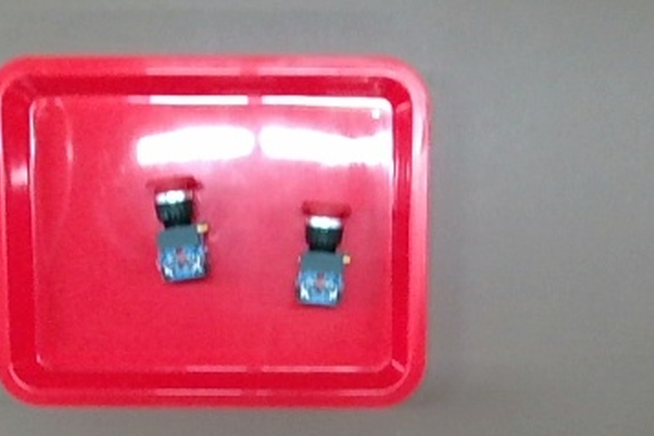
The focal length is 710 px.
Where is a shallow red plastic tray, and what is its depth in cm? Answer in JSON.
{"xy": [275, 134], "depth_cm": 55.5}
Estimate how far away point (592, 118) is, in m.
0.55
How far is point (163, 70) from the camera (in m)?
0.53
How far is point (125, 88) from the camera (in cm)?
54.3
